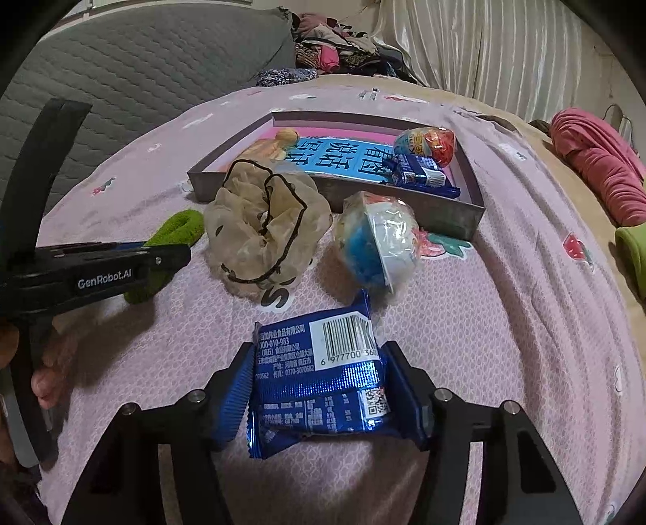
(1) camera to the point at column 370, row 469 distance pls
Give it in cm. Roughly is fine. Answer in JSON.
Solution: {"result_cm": 8}
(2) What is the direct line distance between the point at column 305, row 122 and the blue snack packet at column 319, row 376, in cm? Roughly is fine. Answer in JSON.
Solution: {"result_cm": 40}
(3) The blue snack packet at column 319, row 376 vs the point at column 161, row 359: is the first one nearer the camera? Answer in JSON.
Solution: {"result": true}
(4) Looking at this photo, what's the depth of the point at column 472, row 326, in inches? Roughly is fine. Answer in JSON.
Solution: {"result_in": 5}
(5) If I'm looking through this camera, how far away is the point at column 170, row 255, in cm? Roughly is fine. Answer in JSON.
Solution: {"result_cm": 15}
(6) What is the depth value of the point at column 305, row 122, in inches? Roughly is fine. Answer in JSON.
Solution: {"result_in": 14}
